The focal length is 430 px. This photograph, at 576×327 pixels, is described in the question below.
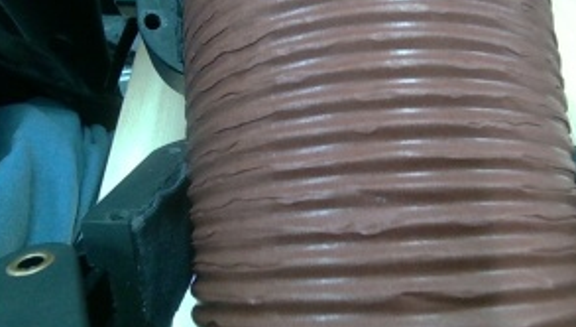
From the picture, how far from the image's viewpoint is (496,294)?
54 millimetres

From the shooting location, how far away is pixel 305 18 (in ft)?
0.199

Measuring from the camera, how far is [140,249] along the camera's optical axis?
0.069m

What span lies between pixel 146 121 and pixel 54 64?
84 millimetres

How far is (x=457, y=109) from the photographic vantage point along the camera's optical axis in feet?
0.190

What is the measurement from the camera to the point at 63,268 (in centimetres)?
6.5

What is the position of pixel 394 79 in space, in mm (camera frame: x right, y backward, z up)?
(15, -58, 12)

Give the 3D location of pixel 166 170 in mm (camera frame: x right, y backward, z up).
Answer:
(-23, -84, -1)

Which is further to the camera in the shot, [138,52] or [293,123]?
[138,52]

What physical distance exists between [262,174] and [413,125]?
2.2 cm

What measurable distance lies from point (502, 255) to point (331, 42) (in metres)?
0.037

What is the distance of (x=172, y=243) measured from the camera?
0.079 metres

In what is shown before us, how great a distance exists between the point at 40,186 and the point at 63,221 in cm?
2.4

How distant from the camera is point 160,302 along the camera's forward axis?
77mm

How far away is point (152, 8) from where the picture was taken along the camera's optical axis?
14.2cm

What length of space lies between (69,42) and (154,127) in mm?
142

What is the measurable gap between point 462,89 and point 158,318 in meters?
0.063

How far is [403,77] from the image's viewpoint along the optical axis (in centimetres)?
5.8

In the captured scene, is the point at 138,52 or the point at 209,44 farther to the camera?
the point at 138,52

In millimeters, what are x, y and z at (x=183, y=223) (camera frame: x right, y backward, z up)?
(-19, -83, -11)

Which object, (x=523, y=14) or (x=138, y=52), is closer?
(x=523, y=14)
